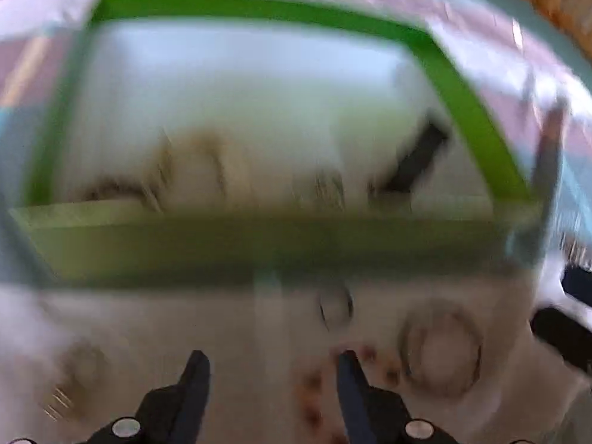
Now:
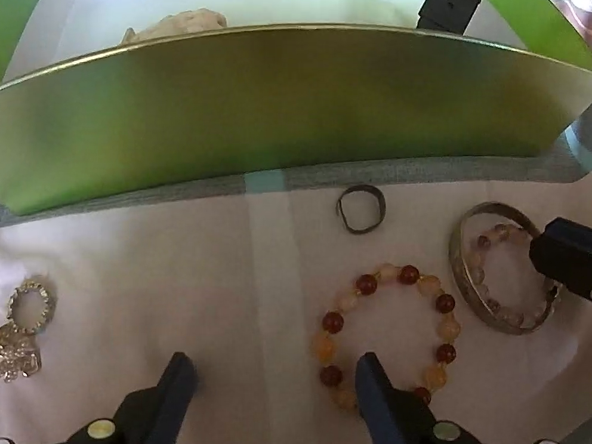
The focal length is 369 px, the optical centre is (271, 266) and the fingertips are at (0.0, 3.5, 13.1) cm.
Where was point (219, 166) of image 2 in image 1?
[230, 263]
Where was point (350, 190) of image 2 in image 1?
[328, 295]
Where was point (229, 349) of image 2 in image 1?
[236, 401]
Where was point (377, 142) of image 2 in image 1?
[352, 259]
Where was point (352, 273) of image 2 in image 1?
[327, 353]
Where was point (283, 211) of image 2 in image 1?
[279, 308]
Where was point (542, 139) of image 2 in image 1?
[483, 245]
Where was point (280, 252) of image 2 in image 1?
[275, 333]
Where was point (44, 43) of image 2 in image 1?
[88, 127]
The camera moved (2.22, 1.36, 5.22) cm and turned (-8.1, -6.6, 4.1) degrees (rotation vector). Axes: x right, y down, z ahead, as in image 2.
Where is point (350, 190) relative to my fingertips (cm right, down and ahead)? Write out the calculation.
Same point in image 1: (328, 295)
Lens distortion: small
Corrected for the turn = (328, 295) rotated by (8.1, 6.6, -4.1) degrees = (373, 237)
Shift in y = 237 − 190 = 47 px
Pixels from centre = 237 − 266 = -29 px
Depth = (focal length × move down − pixels from centre × move ahead) ÷ shift = (369 × 1.36 − (-29) × 5.22) ÷ 47 = (501.84 − (-151.38)) ÷ 47 = 653.22 ÷ 47 = 13.9 cm
Right of the camera ≈ 3.1 cm
Down from the camera ≈ -3.0 cm
From the fingertips = (right, down, depth) − fingertips = (3.1, -3.0, 13.9) − (0.0, 3.5, 13.1) = (3.1, -6.5, 0.8) cm
Between the fingers? no
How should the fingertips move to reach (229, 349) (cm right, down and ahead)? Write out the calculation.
Same point in image 1: (236, 401)
Lens distortion: small
Corrected for the turn = (236, 401) rotated by (8.1, 6.6, -4.1) degrees = (287, 345)
Shift in x = 287 − 229 = 58 px
Pixels from centre = 287 − 271 = 16 px
Depth = (focal length × move right − pixels from centre × move ahead) ÷ shift = (369 × 2.22 − 16 × 5.22) ÷ 58 = (819.18 − 83.52) ÷ 58 = 735.66 ÷ 58 = 12.7 cm
Right of the camera = (x − centre x) × depth ÷ focal length = (229 − 271) × 12.7 ÷ 369 = -1.4 cm
Down from the camera = (y − centre y) × depth ÷ focal length = (349 − 266) × 12.7 ÷ 369 = 2.9 cm
From the fingertips = (right, down, depth) − fingertips = (-1.4, 2.9, 12.7) − (0.0, 3.5, 13.1) = (-1.4, -0.6, -0.4) cm
Between the fingers? yes
